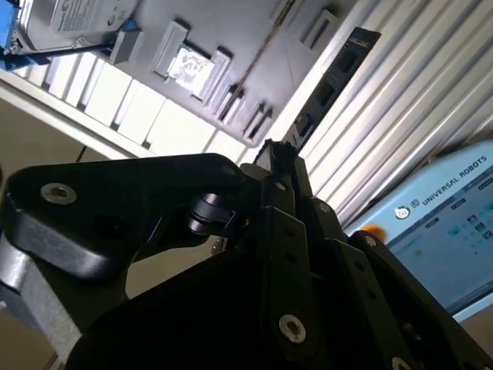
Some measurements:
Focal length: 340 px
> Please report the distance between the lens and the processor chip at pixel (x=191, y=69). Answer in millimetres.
332mm from the camera.
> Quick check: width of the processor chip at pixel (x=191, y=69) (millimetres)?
37mm or so.
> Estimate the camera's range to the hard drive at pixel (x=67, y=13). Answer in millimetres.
Maybe 224mm.
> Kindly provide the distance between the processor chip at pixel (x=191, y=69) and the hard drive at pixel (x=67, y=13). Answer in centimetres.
Looks like 12.2cm.
